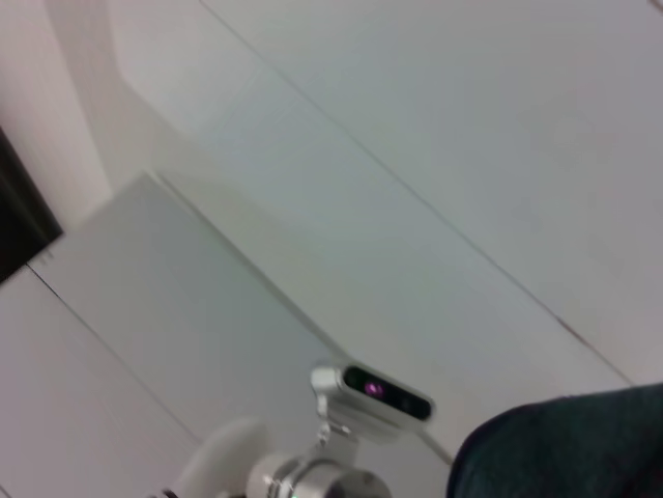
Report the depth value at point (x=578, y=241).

Looks like 0.63 meters.

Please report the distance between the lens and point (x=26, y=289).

Roughly 1.55 meters.

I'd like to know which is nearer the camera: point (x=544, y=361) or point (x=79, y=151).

Point (x=544, y=361) is the nearer one.

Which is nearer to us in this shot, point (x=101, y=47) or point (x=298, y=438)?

The closer one is point (x=101, y=47).

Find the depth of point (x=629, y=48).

0.46 meters from the camera.

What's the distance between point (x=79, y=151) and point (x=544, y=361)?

They're about 1.78 meters apart.

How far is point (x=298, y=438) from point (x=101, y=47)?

About 0.96 meters.

